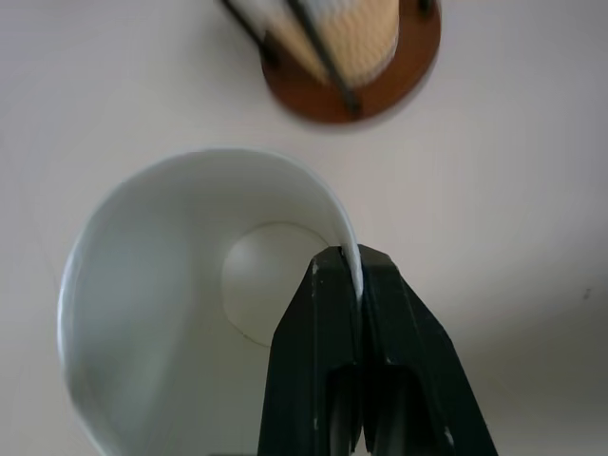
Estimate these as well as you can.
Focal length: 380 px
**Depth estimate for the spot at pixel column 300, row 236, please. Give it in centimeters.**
14.1

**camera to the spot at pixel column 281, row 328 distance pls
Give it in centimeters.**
6.5

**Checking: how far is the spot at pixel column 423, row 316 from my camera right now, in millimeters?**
65

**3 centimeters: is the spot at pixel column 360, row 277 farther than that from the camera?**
Yes

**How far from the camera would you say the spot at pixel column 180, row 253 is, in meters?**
0.117

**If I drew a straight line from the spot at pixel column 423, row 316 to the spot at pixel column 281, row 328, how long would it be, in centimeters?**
2.5

